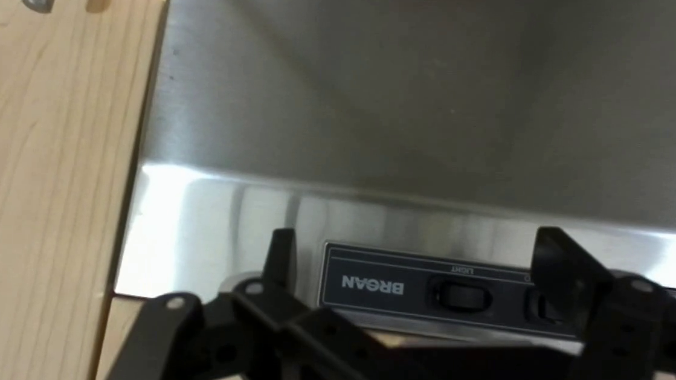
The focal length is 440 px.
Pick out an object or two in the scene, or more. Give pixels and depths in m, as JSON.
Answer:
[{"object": "BROAN lettering", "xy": [372, 285], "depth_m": 0.208}, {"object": "dark panel", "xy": [416, 294], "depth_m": 0.207}, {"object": "switch", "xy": [462, 296], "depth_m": 0.205}]

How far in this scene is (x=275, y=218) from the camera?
8.35 inches

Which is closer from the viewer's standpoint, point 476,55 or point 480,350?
point 480,350

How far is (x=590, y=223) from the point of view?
214 mm

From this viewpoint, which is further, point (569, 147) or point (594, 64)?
point (569, 147)

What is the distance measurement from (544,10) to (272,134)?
10.7cm

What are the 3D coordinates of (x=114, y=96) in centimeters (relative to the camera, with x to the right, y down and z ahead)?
(-11.3, -4.7, 22.5)

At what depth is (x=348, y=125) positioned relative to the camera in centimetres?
17.5

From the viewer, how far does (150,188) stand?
21.3cm

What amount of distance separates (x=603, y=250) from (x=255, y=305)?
0.18m

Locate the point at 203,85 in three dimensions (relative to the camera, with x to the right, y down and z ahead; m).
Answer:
(-0.050, -0.039, 0.164)

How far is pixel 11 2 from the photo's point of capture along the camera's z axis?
0.24 meters

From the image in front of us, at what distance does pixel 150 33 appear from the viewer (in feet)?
0.76

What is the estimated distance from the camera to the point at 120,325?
0.20 metres

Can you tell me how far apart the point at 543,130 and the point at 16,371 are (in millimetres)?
248

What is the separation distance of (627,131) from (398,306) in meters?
0.12

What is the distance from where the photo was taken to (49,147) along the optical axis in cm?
22.0
